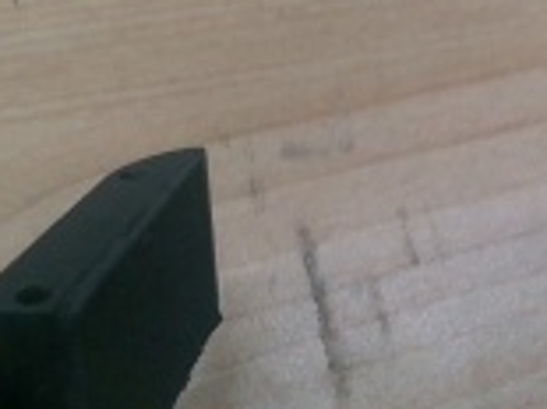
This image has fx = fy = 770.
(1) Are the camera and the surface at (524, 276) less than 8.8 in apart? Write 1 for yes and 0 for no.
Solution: 1
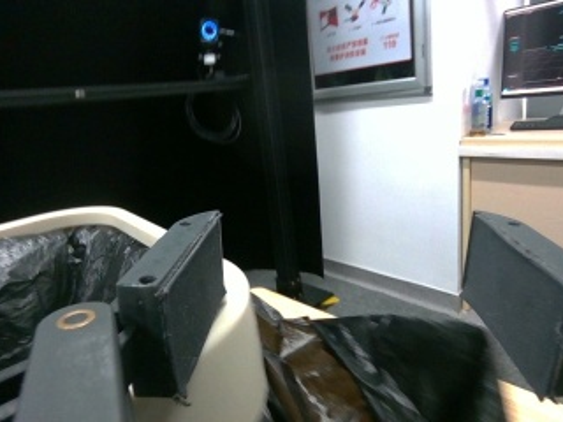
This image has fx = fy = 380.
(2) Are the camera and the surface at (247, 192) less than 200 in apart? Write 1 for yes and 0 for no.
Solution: 1
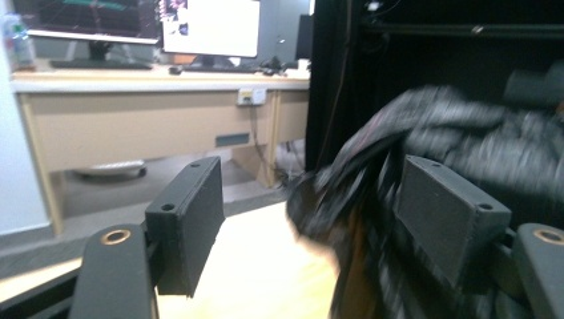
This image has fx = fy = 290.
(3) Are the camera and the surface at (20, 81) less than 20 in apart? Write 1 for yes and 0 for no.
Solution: 0
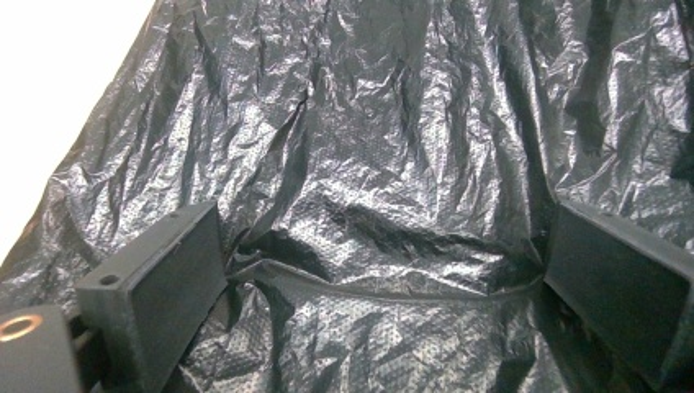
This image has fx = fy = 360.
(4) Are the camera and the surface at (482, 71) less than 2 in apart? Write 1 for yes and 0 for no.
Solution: 0
